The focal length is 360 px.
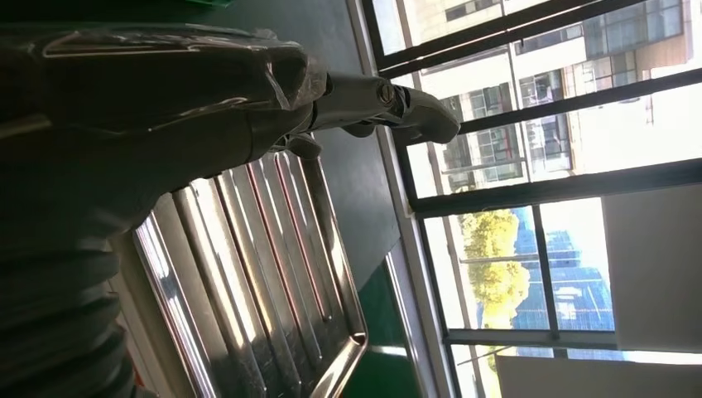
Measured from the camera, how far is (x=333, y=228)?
17.67 inches

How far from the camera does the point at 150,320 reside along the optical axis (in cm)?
23.7

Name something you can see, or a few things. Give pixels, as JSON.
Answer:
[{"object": "tray", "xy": [265, 274]}]

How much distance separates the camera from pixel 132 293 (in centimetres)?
23.3

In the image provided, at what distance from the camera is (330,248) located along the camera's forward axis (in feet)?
1.473
